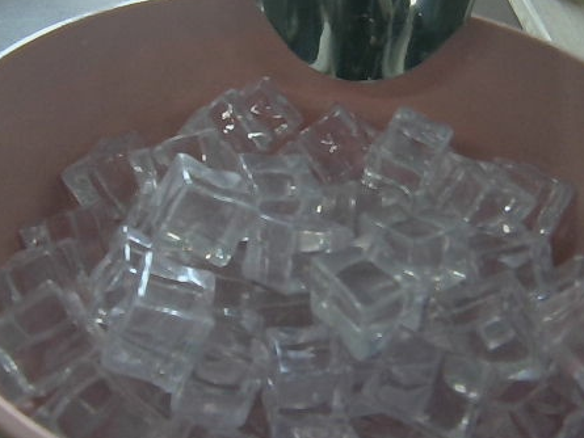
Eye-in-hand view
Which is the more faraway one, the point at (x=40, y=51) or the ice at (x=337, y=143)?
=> ice at (x=337, y=143)
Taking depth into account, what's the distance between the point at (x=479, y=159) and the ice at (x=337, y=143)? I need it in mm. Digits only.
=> 52
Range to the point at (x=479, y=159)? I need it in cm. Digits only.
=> 22
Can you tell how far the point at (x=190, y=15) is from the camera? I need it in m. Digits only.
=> 0.23
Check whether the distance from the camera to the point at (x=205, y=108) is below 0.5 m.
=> yep
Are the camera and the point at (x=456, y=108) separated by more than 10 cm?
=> yep
